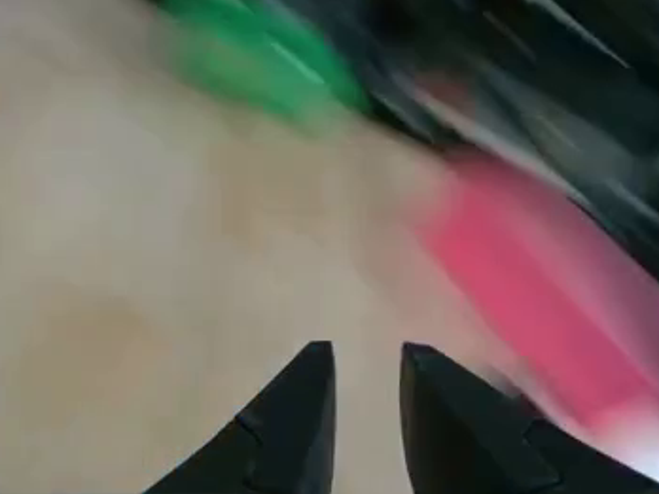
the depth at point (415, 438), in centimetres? 9.3 centimetres.
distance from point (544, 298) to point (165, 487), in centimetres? 44.6 centimetres.
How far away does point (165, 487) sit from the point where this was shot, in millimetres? 60 millimetres.
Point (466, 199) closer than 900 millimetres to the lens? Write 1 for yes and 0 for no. 1
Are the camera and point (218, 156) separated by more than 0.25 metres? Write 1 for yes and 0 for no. 1
